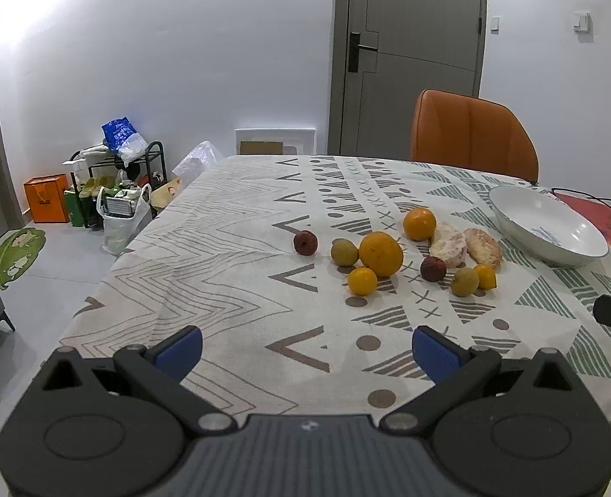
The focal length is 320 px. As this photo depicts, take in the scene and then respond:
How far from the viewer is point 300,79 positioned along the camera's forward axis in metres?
1.567

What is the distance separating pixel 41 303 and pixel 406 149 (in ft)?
7.258

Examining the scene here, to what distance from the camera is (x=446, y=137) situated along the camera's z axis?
2.623ft

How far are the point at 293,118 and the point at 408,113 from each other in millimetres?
657

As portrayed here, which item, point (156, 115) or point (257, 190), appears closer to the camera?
point (257, 190)

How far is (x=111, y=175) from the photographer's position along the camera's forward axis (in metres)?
1.747

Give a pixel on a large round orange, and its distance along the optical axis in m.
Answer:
(381, 254), 0.278 m

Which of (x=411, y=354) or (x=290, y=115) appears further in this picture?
(x=290, y=115)

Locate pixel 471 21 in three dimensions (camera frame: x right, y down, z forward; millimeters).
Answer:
(956, -1327, 1313)

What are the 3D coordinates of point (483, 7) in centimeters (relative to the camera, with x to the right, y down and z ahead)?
(103.1, -141.7, 123.9)

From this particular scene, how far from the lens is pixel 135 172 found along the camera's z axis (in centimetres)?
168.9

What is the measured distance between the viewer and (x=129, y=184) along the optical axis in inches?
64.11

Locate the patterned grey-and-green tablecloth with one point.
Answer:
(235, 267)

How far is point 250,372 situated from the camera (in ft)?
0.647

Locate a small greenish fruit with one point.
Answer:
[344, 252]

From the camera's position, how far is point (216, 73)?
1536 mm

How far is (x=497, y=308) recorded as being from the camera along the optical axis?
25.6 centimetres

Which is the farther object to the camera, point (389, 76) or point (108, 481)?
point (389, 76)

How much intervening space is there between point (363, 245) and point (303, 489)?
255 millimetres

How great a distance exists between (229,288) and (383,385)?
152 millimetres
